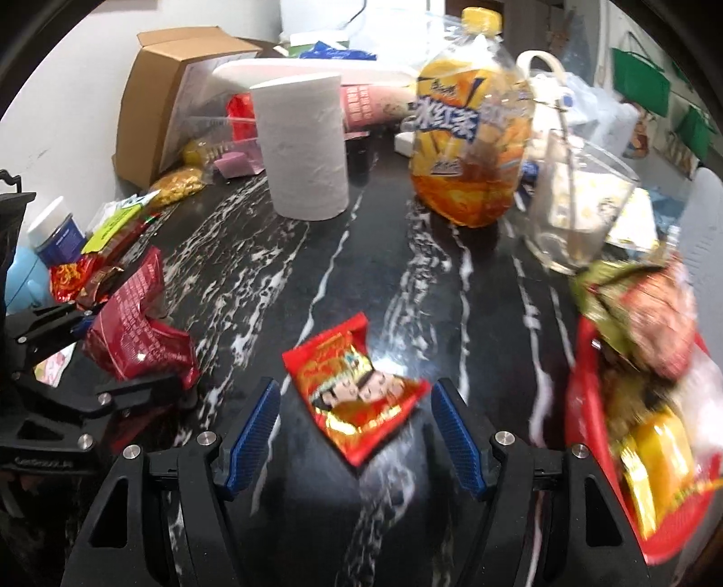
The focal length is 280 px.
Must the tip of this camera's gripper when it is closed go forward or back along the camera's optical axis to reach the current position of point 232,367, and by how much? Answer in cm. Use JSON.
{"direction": "forward", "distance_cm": 2.7}

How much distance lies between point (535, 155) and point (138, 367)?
44.3 cm

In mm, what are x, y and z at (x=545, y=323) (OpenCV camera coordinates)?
(136, 10, 166)

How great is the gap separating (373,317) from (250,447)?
0.113 meters

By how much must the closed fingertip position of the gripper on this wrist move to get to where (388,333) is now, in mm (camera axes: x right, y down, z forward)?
(19, -22, 39)

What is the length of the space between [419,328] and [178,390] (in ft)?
0.477

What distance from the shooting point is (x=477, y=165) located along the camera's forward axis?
0.178 m

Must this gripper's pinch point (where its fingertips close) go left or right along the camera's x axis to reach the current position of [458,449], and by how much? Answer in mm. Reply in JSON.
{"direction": "right", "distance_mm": 35}

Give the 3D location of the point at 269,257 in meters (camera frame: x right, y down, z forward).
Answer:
(-0.069, -0.041, 0.215)

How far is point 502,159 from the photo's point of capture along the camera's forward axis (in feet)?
0.554

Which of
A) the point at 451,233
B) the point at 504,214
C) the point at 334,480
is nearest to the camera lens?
the point at 334,480

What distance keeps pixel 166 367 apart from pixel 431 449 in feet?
0.467

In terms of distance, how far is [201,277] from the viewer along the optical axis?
207 mm

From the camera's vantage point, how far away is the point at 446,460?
0.120m

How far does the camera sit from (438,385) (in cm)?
11.3

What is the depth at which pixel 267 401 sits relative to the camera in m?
0.105

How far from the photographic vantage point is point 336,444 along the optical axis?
0.111 metres

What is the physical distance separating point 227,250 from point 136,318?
127 mm

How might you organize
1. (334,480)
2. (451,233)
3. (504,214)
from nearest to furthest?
(334,480)
(451,233)
(504,214)

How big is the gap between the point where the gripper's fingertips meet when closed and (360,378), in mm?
7

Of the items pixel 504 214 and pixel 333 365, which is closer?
pixel 333 365

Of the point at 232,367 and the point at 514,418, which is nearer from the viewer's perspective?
the point at 514,418

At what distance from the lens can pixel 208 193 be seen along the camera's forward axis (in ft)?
0.995

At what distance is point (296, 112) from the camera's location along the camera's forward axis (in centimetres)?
16.2

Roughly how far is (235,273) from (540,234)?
254 millimetres

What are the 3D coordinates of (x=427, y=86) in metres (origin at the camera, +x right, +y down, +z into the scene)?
(0.056, -0.175, 0.162)

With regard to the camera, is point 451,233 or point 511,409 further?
point 451,233
